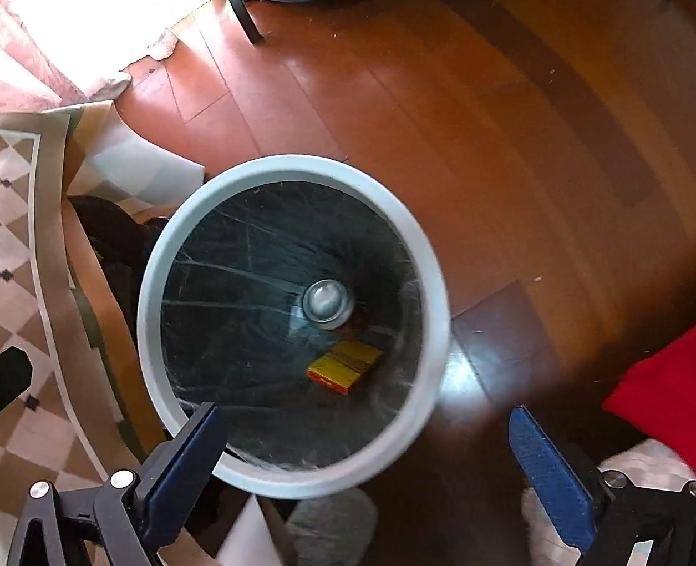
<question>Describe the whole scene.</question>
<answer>The camera looks down into a round bin with a pale rim and a thin plastic liner, holding a silvery round-ended object and a small yellow and red packet. The bin stands on a reddish-brown wooden floor, with a checked sheet curling up on the left and a red item on the right. Two gripper fingers with blue pads reach in from the bottom of the view.</answer>
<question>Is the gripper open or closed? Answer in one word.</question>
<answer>Open</answer>
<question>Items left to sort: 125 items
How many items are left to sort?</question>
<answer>There are 125 items left to sort.</answer>
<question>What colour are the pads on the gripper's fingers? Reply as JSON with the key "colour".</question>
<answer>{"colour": "blue"}</answer>
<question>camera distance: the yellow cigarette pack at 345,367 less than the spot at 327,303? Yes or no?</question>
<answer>no</answer>
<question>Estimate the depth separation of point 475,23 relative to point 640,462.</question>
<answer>I'd say 0.329 m.</answer>
